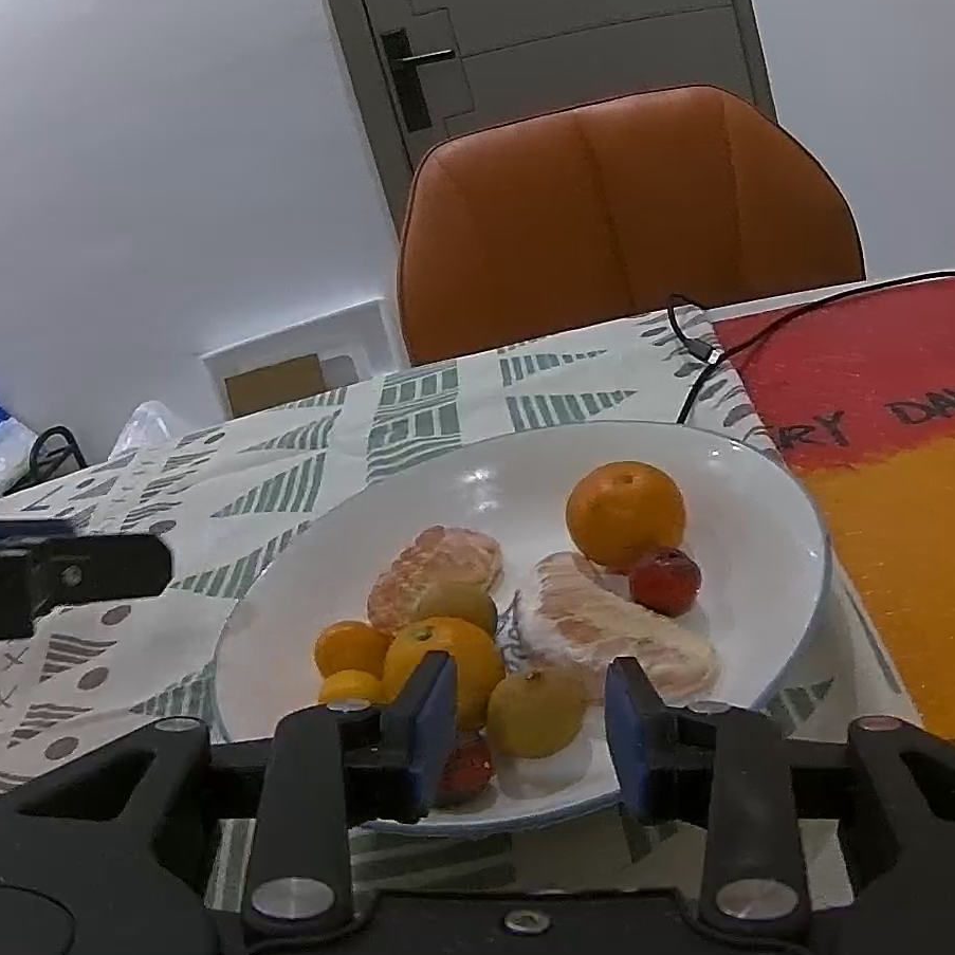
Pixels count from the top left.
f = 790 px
(1) If the photo were mistakenly rotated 180 degrees and then flipped left-to-right, which side of centre would the white plate near <754, 526> be on, left or right?
Solution: Right.
(2) For someone facing the camera, would it be right to tell them the yellow fruit near <478, 664> is on their left compared to the red fruit near <665, 584>?
Solution: No.
